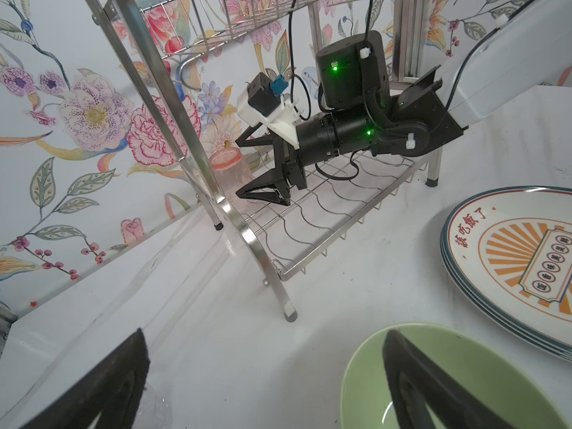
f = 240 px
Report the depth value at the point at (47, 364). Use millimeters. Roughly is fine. 336 millimeters
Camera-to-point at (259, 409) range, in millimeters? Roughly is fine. 253 millimeters
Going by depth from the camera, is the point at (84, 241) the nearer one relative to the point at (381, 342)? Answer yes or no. No
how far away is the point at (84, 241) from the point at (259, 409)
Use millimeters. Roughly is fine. 468 millimeters
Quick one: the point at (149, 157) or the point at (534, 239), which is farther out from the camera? The point at (149, 157)
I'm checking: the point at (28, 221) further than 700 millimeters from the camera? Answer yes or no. No
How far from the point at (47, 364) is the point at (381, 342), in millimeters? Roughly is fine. 469 millimeters
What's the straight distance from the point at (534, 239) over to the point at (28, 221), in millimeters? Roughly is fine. 762 millimeters
